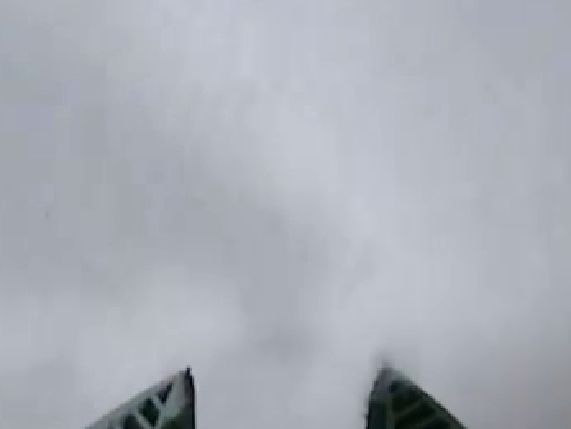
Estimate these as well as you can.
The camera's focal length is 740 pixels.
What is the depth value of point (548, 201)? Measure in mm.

~156 mm

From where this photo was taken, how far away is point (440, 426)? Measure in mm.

~111 mm

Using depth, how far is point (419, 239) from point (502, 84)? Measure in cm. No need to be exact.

~3 cm

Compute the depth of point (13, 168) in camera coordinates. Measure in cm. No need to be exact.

~14 cm

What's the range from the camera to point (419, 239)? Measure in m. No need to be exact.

~0.15 m

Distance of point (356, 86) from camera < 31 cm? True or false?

true

